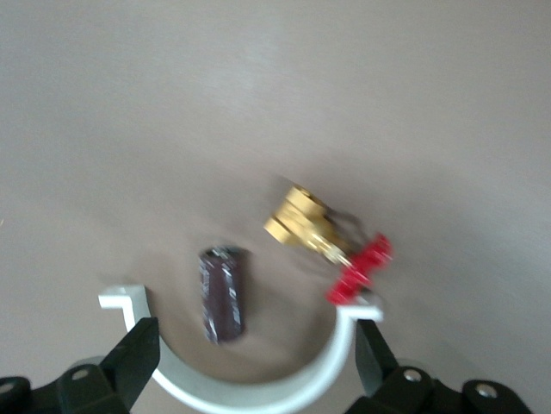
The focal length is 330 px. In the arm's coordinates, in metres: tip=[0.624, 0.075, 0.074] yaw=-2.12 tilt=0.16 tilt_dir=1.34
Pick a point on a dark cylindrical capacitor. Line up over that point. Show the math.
Dark cylindrical capacitor: pixel (220, 263)
Where the gripper would land: (280, 281)
Gap right in the image ≈ -0.036 m
Gap up in the image ≈ 0.020 m
Image right, in the arm's axes = (cos(yaw), sin(yaw)) = (cos(-2.12), sin(-2.12)) = (-0.522, -0.853)
Image up, in the arm's axes = (-sin(yaw), cos(yaw)) = (0.853, -0.522)
Move = gap right × image right + gap up × image up = -0.036 × (-0.522, -0.853) + 0.020 × (0.853, -0.522) = (0.036, 0.020) m
Goal = tip + move = (0.624, 0.075) + (0.036, 0.020) = (0.660, 0.095) m
Length of the move = √(0.036² + 0.020²) = 0.041 m
Lined up before moving (within 0.02 m)? 0.041 ≥ 0.02, so no
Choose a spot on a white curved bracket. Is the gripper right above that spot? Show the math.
White curved bracket: pixel (203, 392)
Where the gripper would land: (280, 281)
Gap right in the image ≈ -0.058 m
Gap up in the image ≈ -0.085 m
Image right, in the arm's axes = (cos(yaw), sin(yaw)) = (cos(-2.12), sin(-2.12)) = (-0.522, -0.853)
Image up, in the arm's axes = (-sin(yaw), cos(yaw)) = (0.853, -0.522)
Move = gap right × image right + gap up × image up = -0.058 × (-0.522, -0.853) + (-0.085) × (0.853, -0.522) = (-0.042, 0.094) m
Goal = tip + move = (0.624, 0.075) + (-0.042, 0.094) = (0.582, 0.169) m
Length of the move = √((-0.042)² + 0.094²) = 0.103 m
Lined up (within 0.02 m)? 0.103 ≥ 0.02, so no
